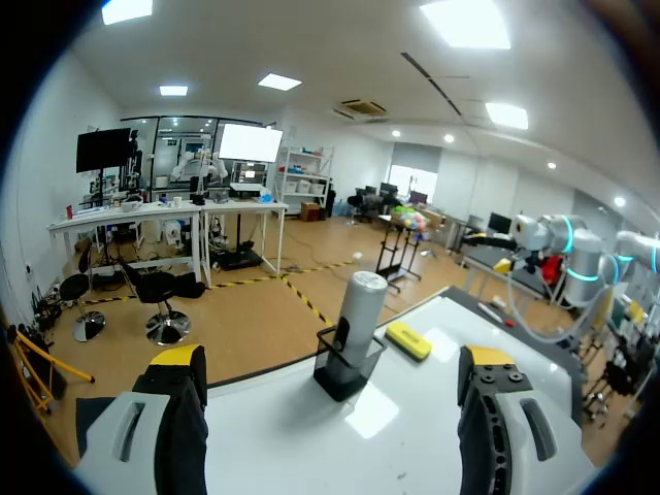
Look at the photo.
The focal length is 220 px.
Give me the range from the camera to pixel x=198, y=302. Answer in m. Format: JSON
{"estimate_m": 1.52}
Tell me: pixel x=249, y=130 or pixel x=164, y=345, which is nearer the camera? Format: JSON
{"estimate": "pixel x=164, y=345"}
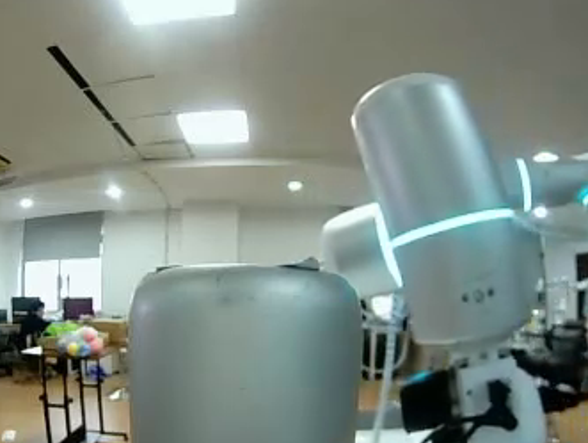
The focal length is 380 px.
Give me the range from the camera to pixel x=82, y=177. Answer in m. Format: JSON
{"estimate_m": 3.90}
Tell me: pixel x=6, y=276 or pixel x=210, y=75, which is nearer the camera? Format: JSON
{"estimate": "pixel x=210, y=75"}
